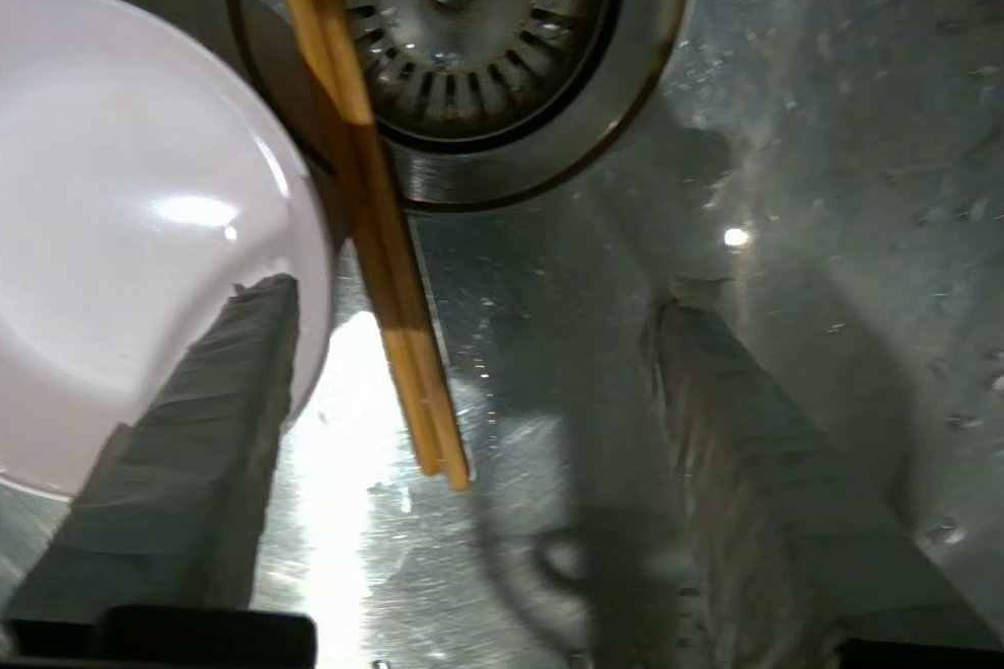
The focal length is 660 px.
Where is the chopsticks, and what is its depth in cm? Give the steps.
Location: (377, 252)
Opposite edges: (354, 240), (404, 226)
Apparent size = sqrt((404 - 354)^2 + (240 - 226)^2) = 52 px
True size ≈ 1.5 cm
Depth = focal length * true size / apparent size = 660 * 1.5 / 52 = 19.0 cm
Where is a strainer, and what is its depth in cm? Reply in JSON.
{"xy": [489, 72], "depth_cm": 18.0}
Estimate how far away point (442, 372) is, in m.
0.202
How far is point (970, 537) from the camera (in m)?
0.217
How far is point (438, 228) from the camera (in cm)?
19.4
